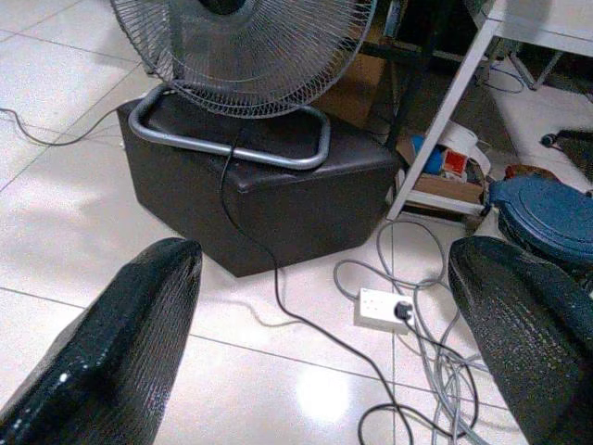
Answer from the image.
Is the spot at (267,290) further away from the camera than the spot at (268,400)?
Yep
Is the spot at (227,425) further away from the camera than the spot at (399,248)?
Nope
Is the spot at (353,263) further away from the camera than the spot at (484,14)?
Yep
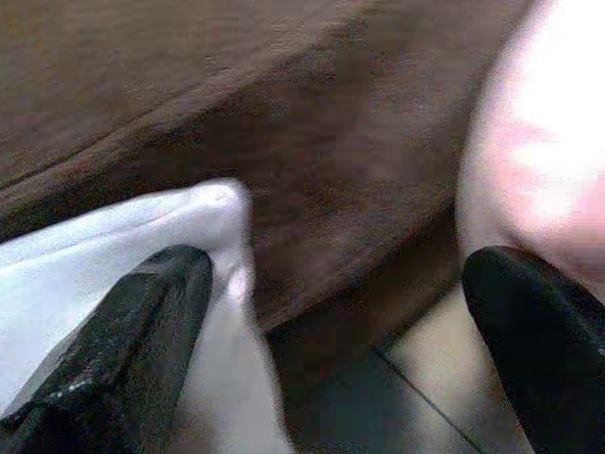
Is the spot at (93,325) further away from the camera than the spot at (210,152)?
Nope
